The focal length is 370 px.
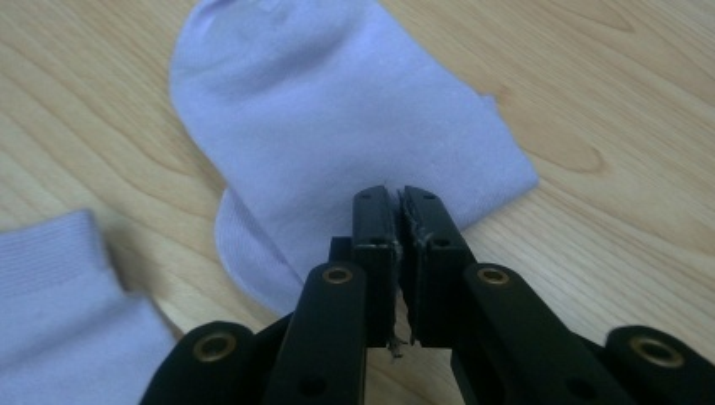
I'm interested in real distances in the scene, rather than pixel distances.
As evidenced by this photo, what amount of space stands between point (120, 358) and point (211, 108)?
0.08m

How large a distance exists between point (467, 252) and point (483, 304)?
14 mm

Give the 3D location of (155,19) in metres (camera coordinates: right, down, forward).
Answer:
(-0.073, -0.066, 0.131)

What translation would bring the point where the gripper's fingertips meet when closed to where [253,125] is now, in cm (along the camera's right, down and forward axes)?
(-4.2, -3.1, 0.7)

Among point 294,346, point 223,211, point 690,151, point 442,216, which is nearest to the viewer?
point 294,346

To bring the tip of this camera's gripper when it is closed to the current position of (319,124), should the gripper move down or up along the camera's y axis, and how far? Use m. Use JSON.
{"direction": "up", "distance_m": 0.029}

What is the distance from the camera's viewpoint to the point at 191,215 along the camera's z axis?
0.370 ft

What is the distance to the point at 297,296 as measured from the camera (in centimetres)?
9.0

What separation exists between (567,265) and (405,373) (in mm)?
63

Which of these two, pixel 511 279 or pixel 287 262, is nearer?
pixel 511 279

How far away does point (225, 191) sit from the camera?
0.375 feet

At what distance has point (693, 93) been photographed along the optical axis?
0.468ft

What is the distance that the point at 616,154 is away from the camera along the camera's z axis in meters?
0.13

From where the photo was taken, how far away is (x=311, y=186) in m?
0.10

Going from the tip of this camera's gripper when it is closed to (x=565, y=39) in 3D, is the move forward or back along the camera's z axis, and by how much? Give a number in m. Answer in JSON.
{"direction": "forward", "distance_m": 0.032}

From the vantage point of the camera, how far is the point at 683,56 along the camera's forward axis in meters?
0.15

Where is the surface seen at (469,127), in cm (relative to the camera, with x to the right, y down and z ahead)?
(3.4, -2.2, 11.0)

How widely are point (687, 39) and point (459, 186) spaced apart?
0.436ft

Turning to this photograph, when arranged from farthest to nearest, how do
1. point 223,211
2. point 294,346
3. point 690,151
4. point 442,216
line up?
point 690,151 → point 223,211 → point 442,216 → point 294,346

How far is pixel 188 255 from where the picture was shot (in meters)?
0.11

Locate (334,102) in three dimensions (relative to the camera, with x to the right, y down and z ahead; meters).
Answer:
(-0.007, -0.029, 0.108)

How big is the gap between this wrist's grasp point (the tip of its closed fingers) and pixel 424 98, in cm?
4.0

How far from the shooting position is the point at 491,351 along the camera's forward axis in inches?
2.26

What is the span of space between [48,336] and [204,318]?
3.7 cm

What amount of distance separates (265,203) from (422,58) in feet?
0.23

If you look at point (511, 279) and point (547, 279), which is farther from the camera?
point (547, 279)

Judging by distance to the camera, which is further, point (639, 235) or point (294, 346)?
point (639, 235)
